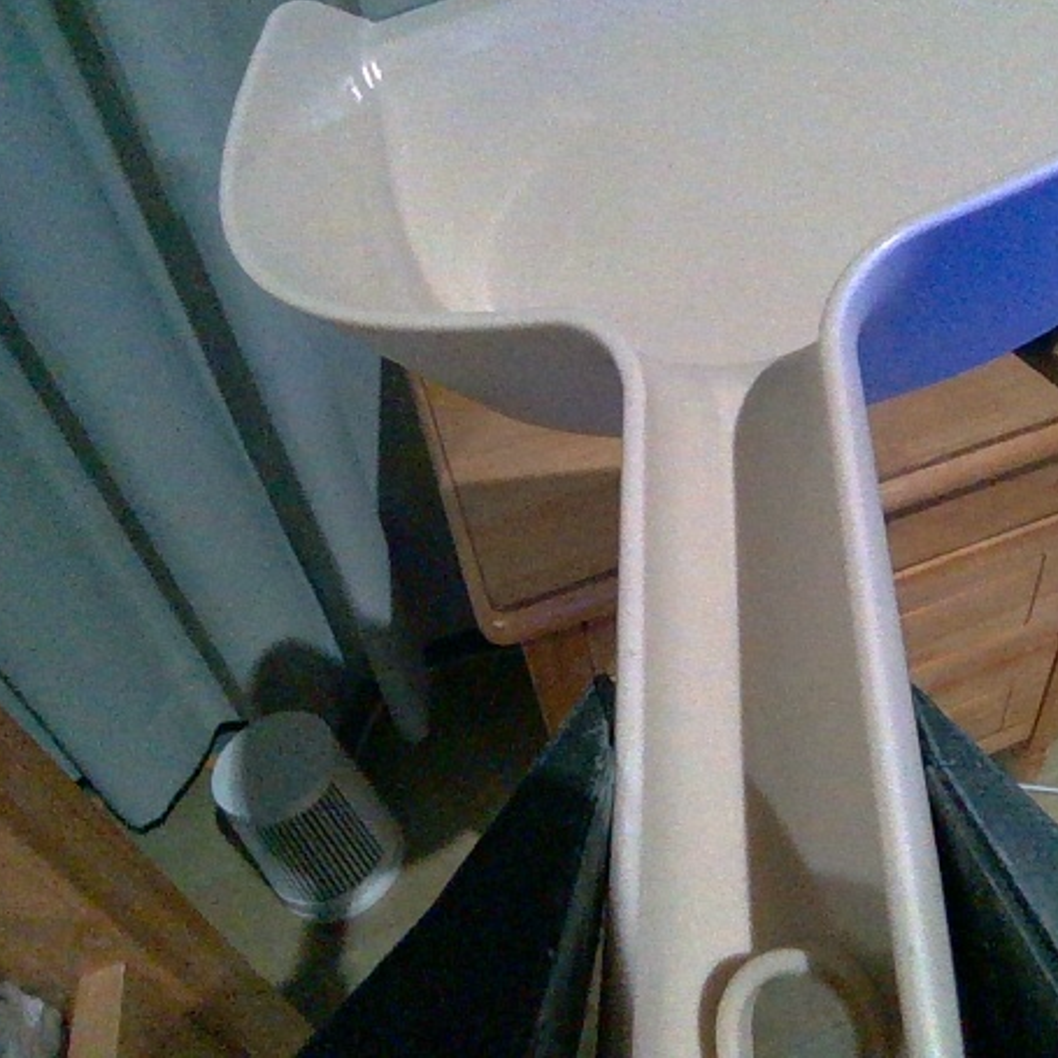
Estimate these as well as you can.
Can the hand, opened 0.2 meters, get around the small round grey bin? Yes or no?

Yes.

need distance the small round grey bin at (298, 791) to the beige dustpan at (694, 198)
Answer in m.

Around 0.759 meters.

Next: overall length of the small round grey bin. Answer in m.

Around 0.212 meters.

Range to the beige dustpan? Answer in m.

Around 0.218 meters.

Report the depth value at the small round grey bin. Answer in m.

Around 0.819 meters.

